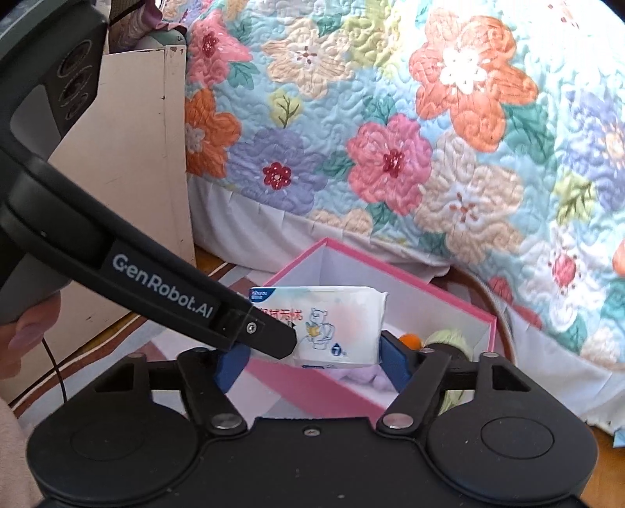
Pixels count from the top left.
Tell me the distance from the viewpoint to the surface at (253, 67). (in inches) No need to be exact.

That's 14 in.

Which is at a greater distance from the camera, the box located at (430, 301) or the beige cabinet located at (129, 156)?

I'd go with the box.

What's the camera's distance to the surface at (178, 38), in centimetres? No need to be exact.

Roughly 34 cm.

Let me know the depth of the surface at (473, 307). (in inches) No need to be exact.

Close to 14 in.

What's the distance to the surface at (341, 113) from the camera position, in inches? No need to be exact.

16 in.

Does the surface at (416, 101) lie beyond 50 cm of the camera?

No.

